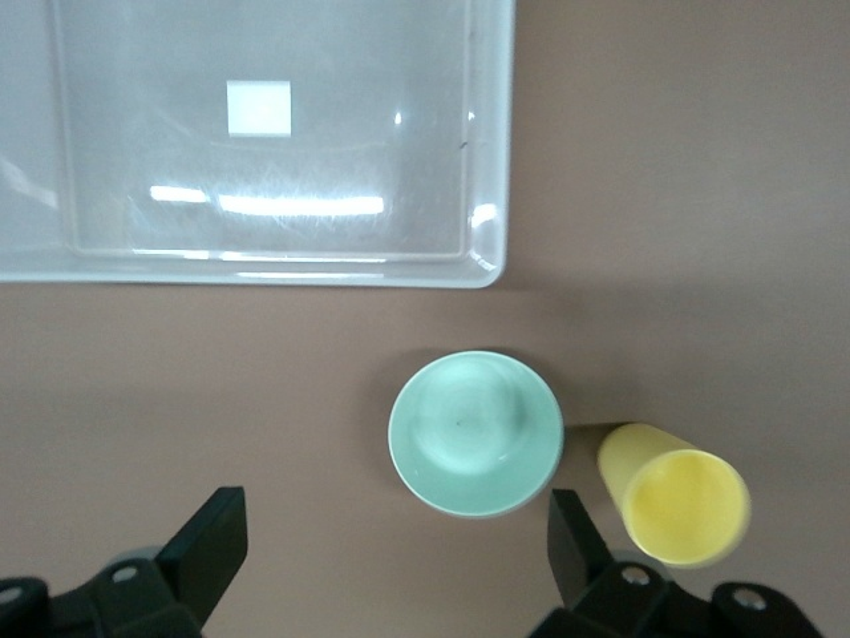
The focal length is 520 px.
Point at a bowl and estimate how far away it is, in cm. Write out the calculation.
Position in the image: (473, 433)
Opposite edges: (388, 434), (563, 434)
Apparent size = 563 - 388 = 175 px
Real size ≈ 12.2 cm
Depth = focal length * real size / apparent size = 520 * 12.2 / 175 = 36.3 cm
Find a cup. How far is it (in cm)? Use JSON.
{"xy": [675, 496], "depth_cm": 37.1}
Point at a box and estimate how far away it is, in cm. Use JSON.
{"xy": [492, 161], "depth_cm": 30.5}
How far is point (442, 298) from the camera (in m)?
0.386
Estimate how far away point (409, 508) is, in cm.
40.9
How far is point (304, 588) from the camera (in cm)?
41.7
